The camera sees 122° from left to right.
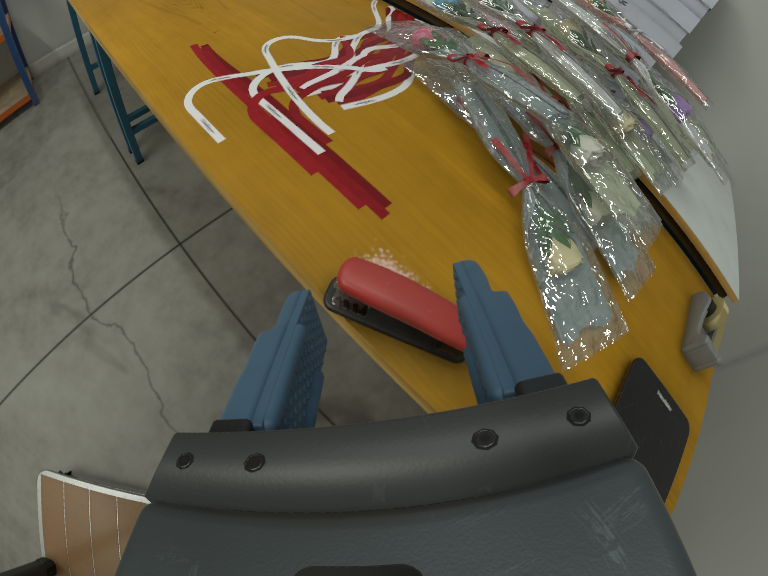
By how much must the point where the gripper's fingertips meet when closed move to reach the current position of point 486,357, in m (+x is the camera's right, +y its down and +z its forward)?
(0.026, 0.011, -0.063)

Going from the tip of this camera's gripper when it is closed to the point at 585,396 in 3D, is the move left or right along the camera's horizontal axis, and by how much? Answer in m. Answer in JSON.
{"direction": "right", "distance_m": 0.037}

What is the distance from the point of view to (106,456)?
0.757 m

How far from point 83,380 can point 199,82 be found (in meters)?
0.978

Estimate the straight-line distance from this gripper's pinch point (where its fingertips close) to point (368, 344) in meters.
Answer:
0.182

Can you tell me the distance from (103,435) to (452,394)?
3.492ft

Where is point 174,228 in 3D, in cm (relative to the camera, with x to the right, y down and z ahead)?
(-73.3, -20.8, 110.0)

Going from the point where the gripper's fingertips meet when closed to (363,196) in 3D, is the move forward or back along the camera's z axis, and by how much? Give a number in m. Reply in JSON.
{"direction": "forward", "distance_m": 0.240}

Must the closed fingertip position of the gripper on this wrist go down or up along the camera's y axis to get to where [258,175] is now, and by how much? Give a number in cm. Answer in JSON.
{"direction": "up", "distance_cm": 13.3}

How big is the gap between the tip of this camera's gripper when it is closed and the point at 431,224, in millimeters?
265

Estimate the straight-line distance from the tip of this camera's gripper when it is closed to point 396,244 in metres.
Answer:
0.232

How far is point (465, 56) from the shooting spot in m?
0.413

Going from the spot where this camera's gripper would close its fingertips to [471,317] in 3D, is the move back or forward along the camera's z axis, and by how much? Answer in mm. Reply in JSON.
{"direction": "back", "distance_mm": 45}

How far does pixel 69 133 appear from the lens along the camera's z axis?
3.723 feet

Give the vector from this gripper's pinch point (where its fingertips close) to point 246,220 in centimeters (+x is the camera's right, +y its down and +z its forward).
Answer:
(-15.0, -8.0, 21.1)

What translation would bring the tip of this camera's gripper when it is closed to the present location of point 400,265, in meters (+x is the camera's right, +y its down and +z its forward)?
(0.016, -0.030, 0.216)

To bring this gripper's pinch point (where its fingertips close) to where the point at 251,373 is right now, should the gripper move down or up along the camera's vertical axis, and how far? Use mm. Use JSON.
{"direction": "down", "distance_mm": 19}

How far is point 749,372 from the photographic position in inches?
36.39

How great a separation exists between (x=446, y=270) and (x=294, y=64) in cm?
39.9

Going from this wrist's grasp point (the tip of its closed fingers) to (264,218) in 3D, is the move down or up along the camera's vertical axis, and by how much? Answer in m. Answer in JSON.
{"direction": "up", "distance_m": 0.079}
